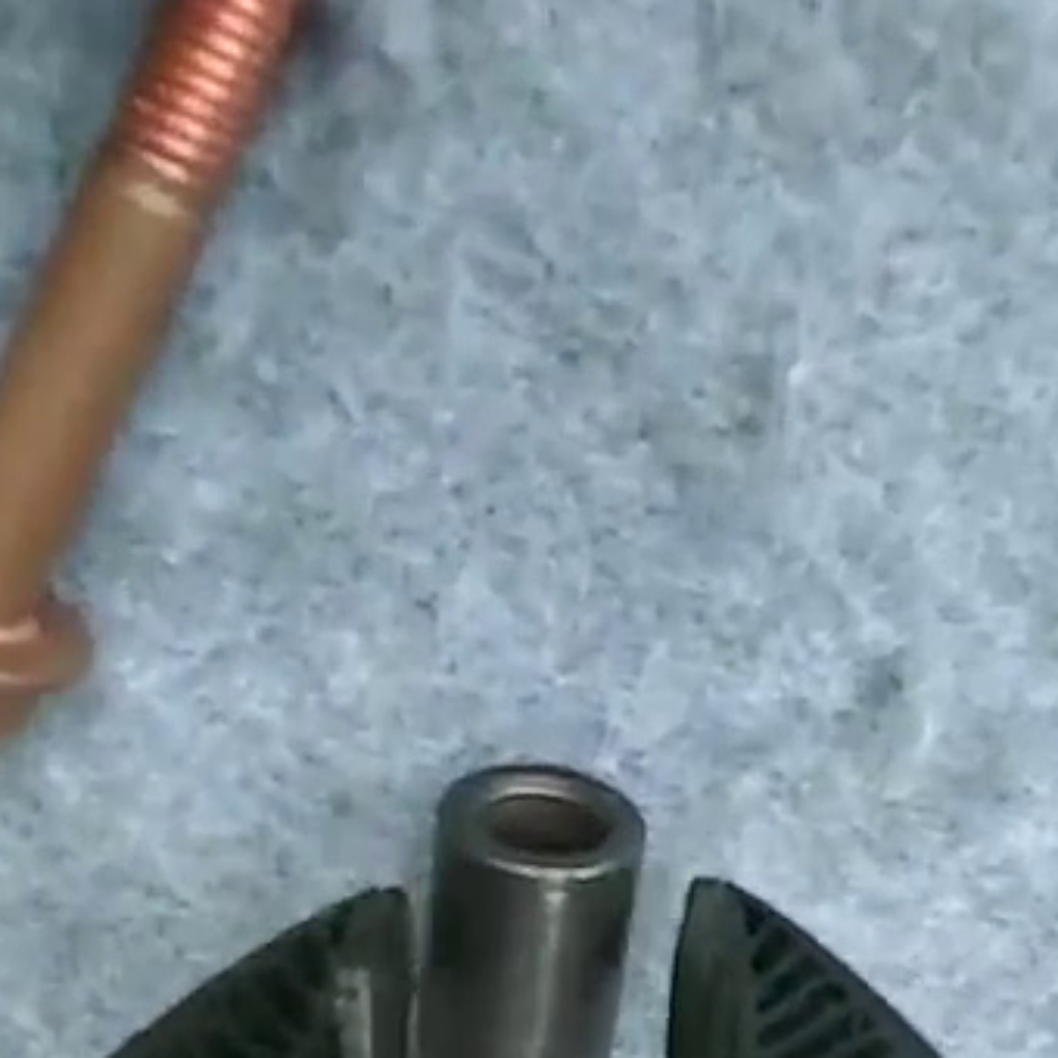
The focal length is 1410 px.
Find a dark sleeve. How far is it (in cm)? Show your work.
Location: (530, 1043)
Endpoints: (410, 957), (619, 991)
Size in the image = √((619 − 410)² + (991 − 957)²) = 212 px
Actual size ≈ 1.8 cm
Depth = focal length × actual size ÷ size in the image = 1410 × 1.8 ÷ 212 = 12.0 cm
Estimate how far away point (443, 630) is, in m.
0.122
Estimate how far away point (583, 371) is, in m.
0.112
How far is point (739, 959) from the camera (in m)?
0.112
